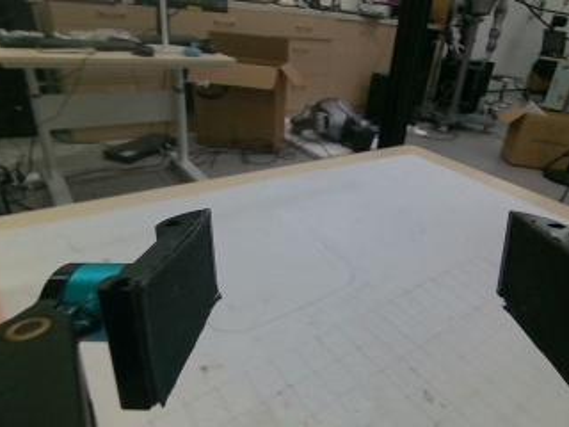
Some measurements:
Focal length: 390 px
Given the point at (184, 41) and the point at (502, 16), the farther one from the lens is the point at (502, 16).
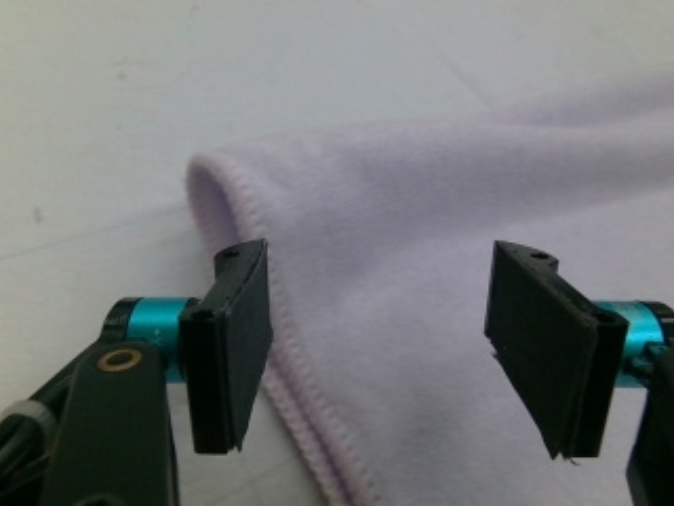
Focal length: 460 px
Given the point at (89, 55) and the point at (470, 64), the farther one from the lens is the point at (470, 64).
